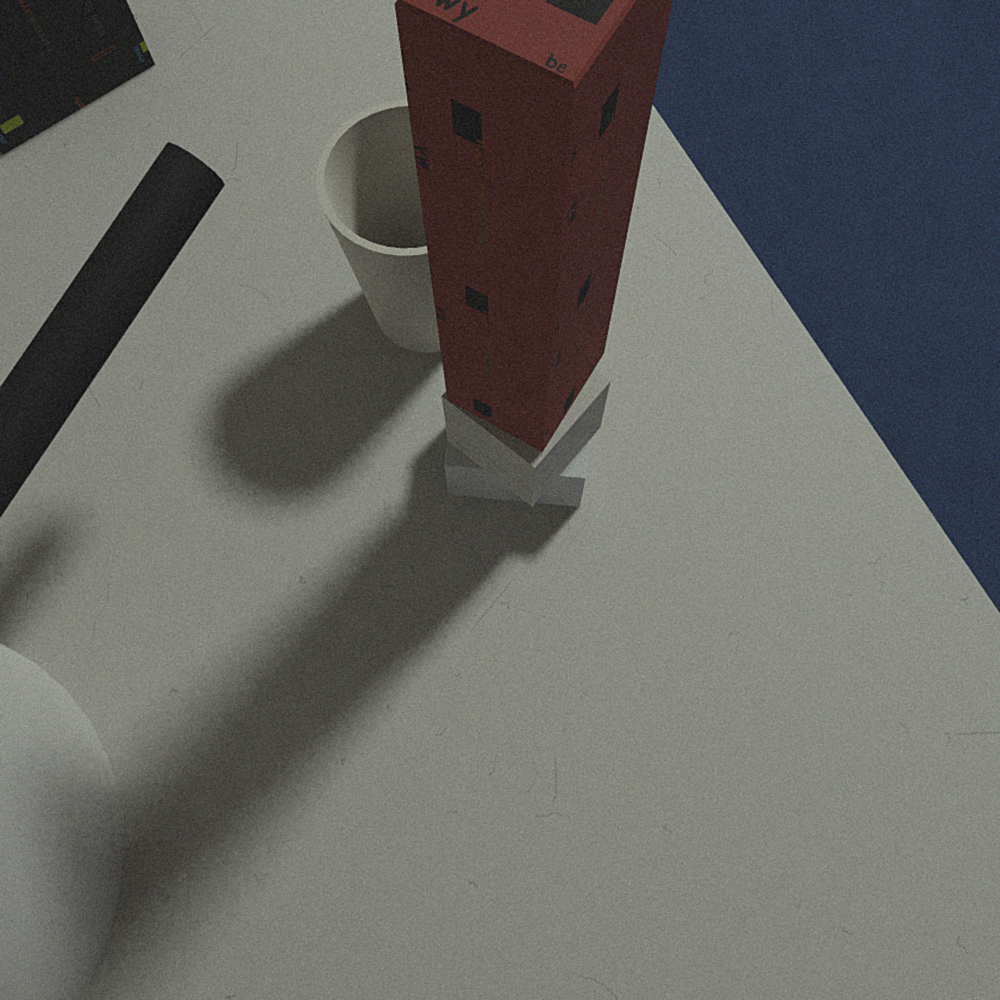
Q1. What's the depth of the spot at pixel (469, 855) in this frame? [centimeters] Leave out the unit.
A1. 39.9

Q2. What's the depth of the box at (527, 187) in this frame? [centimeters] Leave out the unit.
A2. 22.8

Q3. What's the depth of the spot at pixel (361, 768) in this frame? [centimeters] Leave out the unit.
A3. 41.0

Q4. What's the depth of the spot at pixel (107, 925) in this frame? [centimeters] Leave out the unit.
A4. 38.7

